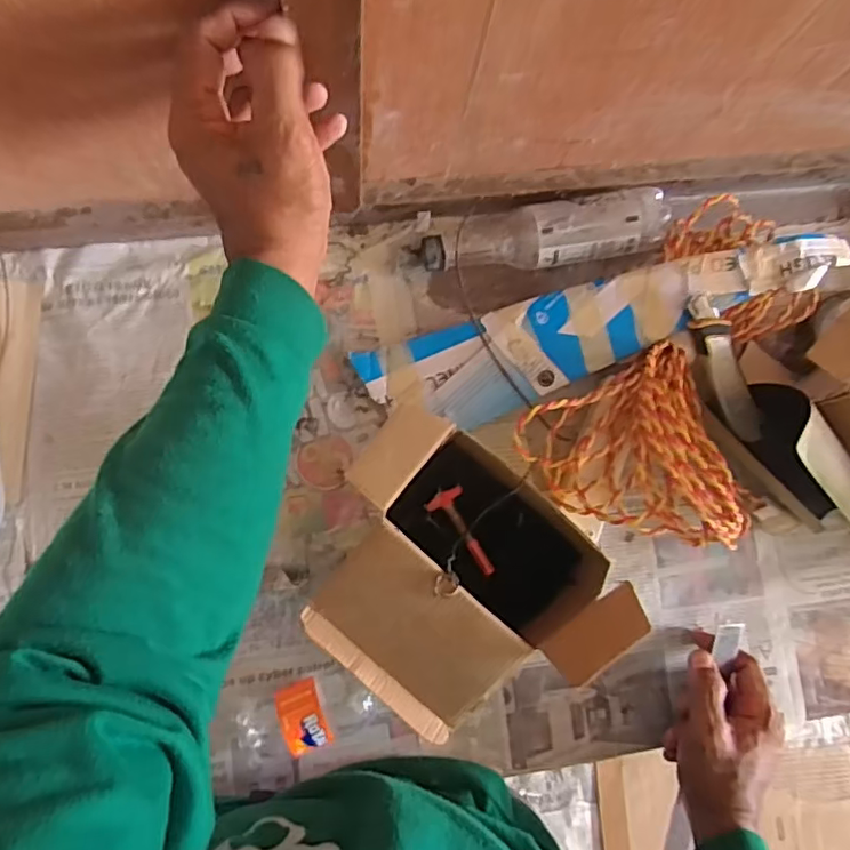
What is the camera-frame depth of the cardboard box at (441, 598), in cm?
51.9
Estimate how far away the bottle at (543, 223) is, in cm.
59.4
